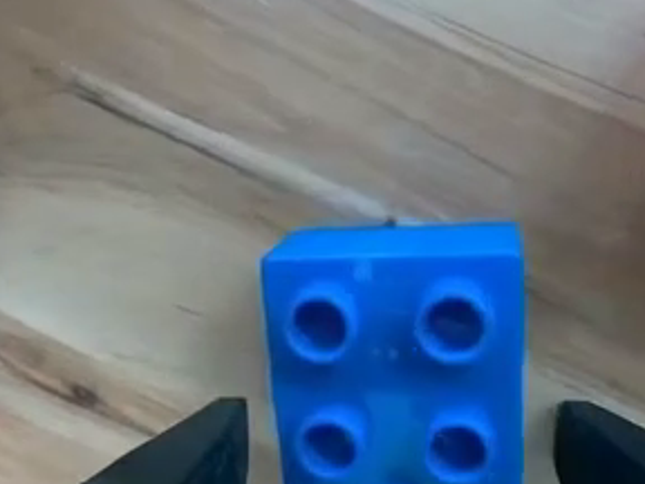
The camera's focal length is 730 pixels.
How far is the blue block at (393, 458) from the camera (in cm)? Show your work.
Actual size ~ 3.1 cm
Endpoints: (283, 458), (520, 458)
Size in pixels = 520 - 283 = 237 px
Distance from the camera = focal length * actual size / size in pixels = 730 * 3.1 / 237 = 9.5 cm
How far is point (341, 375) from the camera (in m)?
0.09
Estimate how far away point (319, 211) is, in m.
0.11
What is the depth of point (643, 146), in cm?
9.9
